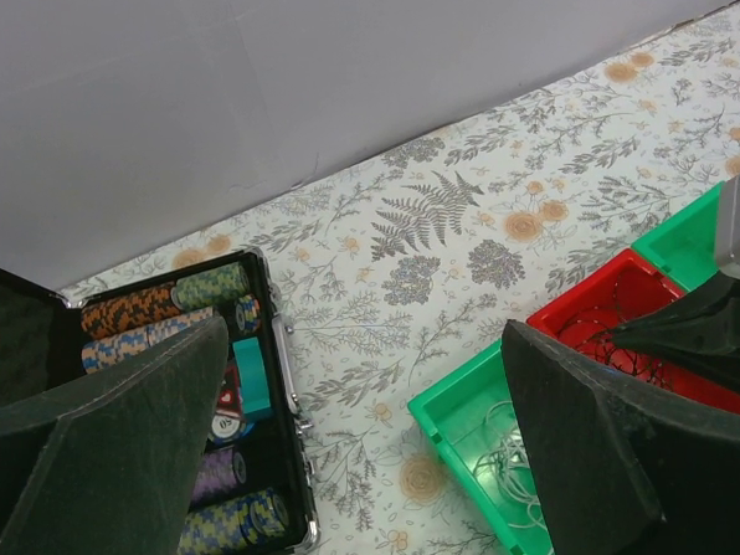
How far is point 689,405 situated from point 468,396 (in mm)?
368

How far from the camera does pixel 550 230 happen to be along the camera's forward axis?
0.53 metres

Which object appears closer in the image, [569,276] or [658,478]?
[658,478]

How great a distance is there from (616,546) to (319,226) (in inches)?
20.24

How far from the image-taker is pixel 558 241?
1.726 ft

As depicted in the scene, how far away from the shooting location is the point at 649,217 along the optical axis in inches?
20.74

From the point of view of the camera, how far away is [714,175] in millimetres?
544

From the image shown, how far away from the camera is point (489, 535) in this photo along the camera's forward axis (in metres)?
0.40

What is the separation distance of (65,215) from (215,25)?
25.3cm

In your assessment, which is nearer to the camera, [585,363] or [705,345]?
[585,363]

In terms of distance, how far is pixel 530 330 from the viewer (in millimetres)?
130

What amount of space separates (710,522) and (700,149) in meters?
0.64

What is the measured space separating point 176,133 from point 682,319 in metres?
0.45

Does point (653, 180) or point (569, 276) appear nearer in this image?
point (569, 276)

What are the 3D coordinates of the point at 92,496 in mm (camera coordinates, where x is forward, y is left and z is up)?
(78, 45, -35)

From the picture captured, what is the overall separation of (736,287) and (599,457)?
18.5 centimetres

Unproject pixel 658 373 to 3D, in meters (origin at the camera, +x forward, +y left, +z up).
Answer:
(0.393, -0.235, -0.078)

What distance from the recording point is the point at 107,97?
0.42m

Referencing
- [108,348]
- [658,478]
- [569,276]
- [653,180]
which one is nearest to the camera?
[658,478]

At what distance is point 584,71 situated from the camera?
654 mm

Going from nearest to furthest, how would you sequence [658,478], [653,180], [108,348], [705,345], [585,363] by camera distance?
[658,478], [585,363], [705,345], [108,348], [653,180]

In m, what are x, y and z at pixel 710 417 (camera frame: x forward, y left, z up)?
(0.077, -0.054, -0.022)

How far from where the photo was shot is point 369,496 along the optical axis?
16.63 inches
